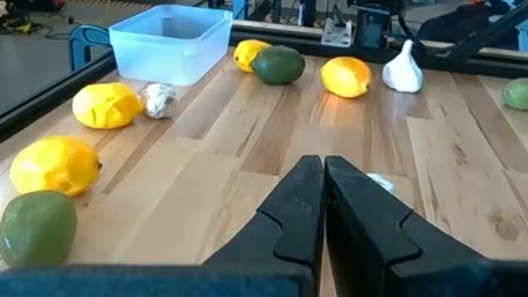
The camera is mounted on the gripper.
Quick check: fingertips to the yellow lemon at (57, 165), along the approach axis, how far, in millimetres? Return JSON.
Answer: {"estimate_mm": 201}
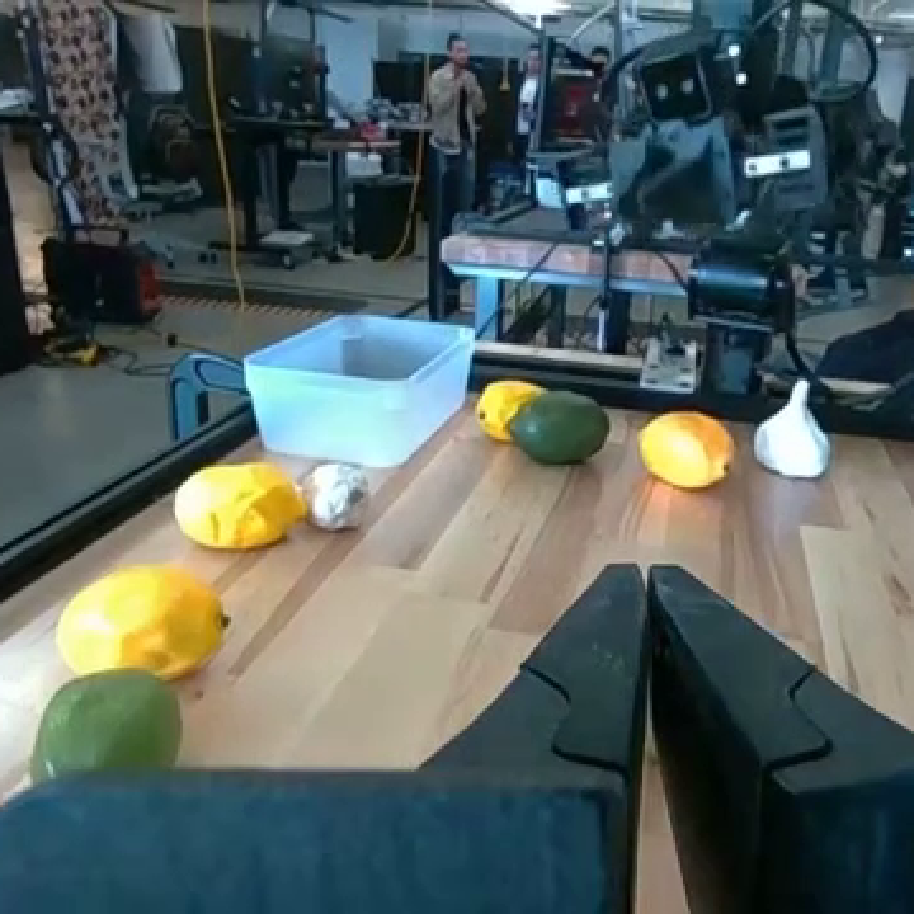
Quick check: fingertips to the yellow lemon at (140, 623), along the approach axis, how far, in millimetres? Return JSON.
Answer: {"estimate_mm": 196}
